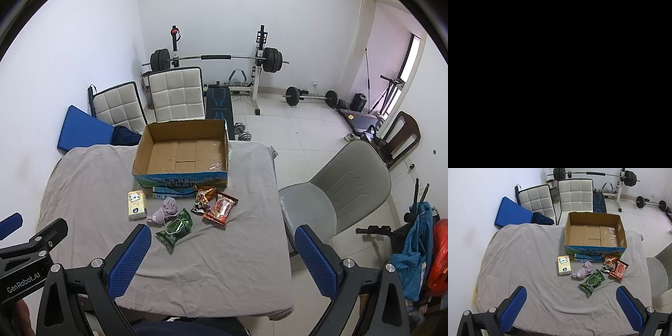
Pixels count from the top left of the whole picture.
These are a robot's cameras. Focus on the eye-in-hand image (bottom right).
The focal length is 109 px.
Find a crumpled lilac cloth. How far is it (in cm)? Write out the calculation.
Location: (583, 271)
Endpoints: (577, 278), (592, 264)
Apparent span = sqrt((592 - 577)^2 + (278 - 264)^2) = 21 px
Physical span: about 10.0 cm
Depth = focal length * physical span / apparent span = 109 * 10.0 / 21 = 51.9 cm
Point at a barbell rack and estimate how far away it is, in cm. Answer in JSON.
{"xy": [595, 173], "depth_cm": 140.3}
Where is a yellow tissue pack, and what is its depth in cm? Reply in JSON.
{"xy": [564, 265], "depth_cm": 52.1}
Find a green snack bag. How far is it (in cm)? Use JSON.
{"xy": [592, 282], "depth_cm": 48.5}
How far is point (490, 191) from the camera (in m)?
0.560
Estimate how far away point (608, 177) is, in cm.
160.9
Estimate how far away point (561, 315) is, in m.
0.429
